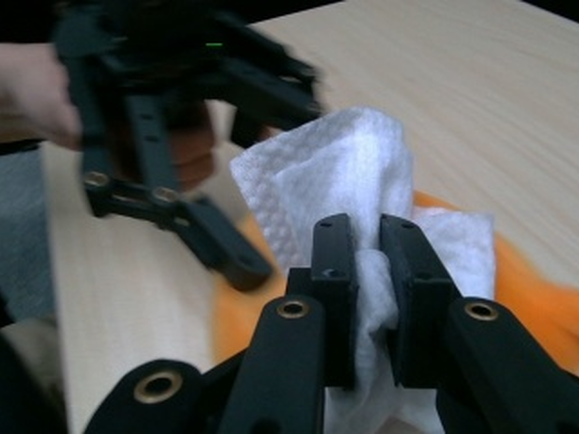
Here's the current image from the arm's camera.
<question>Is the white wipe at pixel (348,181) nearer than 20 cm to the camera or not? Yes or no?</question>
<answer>yes</answer>
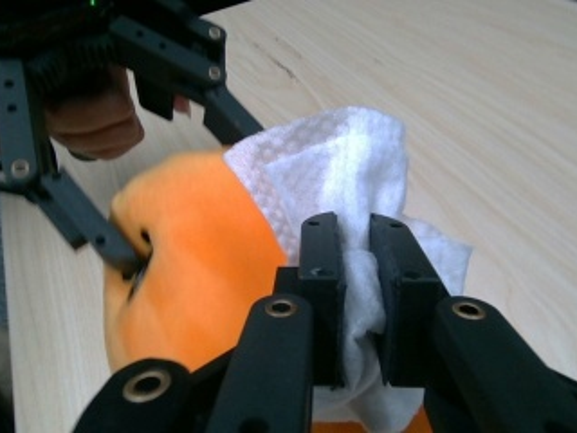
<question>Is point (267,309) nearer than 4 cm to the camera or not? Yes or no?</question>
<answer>no</answer>
